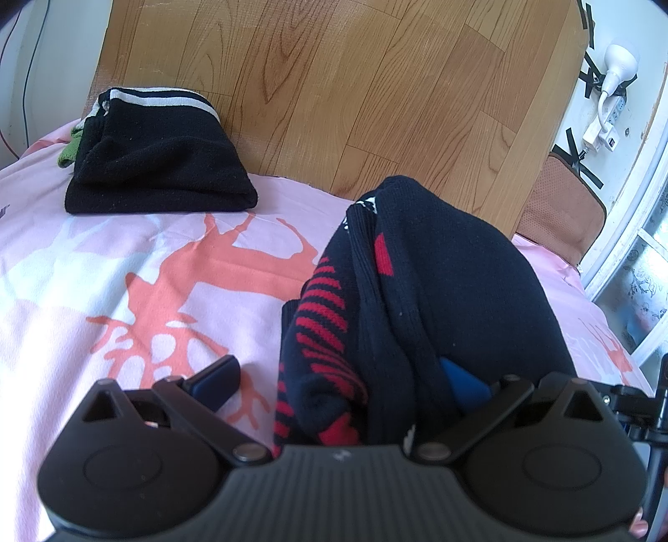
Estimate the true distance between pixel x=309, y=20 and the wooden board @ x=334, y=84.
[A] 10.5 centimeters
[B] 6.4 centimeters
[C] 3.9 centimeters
A

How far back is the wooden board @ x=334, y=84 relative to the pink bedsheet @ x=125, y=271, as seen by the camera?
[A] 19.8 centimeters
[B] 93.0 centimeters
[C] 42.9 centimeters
A

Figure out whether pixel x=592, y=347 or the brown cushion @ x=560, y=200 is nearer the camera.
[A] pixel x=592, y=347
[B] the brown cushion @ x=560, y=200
A

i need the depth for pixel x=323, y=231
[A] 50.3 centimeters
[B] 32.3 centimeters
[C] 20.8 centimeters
B

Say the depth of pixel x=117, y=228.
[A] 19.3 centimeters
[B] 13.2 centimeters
A

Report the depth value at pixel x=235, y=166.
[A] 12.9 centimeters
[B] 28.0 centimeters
B

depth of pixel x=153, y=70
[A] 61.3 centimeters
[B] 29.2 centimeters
B

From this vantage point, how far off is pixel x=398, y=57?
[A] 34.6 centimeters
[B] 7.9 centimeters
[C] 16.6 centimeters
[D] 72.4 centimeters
A

